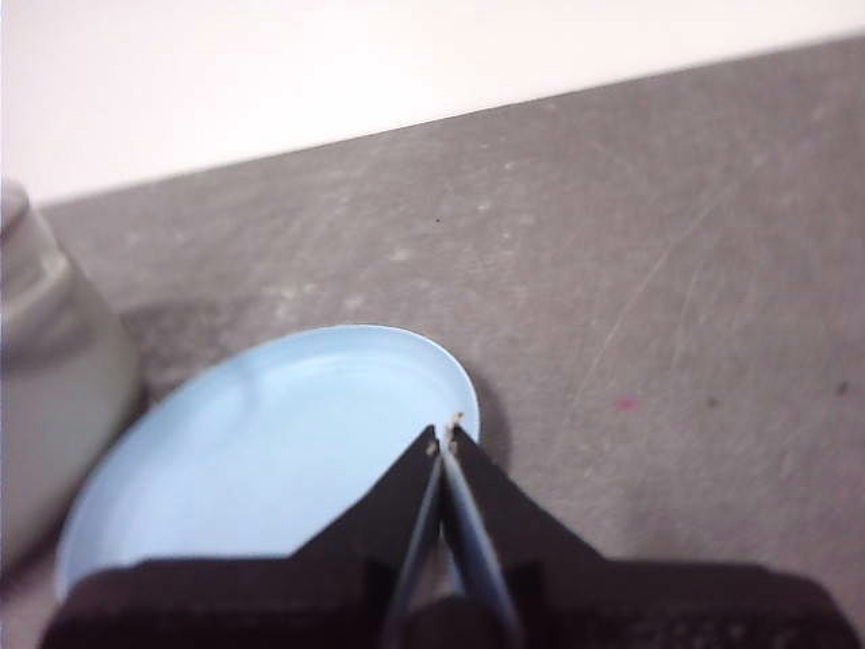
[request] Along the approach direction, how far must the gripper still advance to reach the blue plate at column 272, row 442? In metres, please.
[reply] Depth-wise, along the approach, the blue plate at column 272, row 442 lies in front of the fingers by 0.170 m.
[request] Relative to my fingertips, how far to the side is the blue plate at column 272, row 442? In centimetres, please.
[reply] Compared with the fingertips, the blue plate at column 272, row 442 sits off to the side by 9.2 cm to the left.
